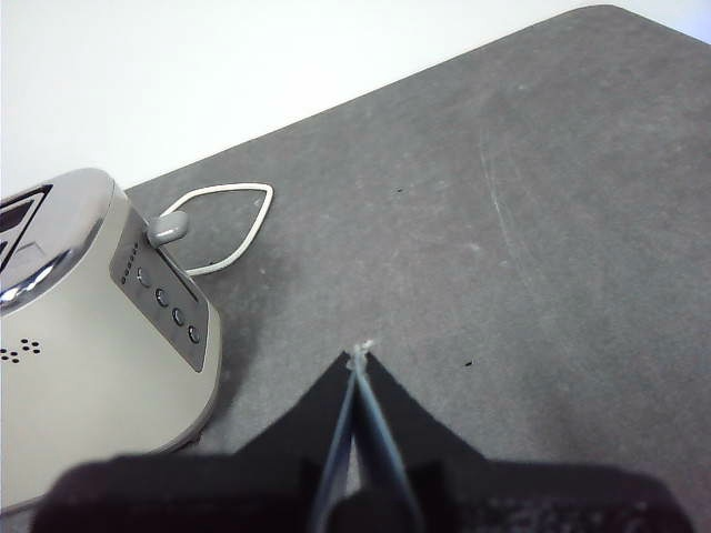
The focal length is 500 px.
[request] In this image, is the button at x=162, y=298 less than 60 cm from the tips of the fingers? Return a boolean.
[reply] true
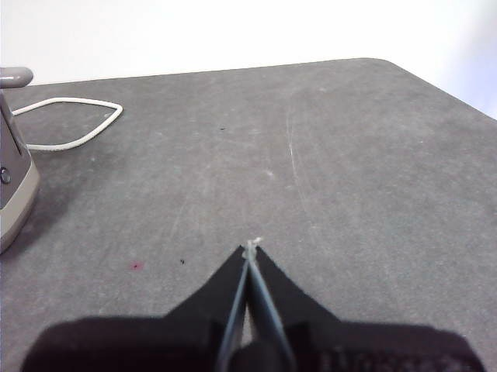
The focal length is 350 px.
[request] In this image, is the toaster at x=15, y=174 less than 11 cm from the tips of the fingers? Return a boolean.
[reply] false
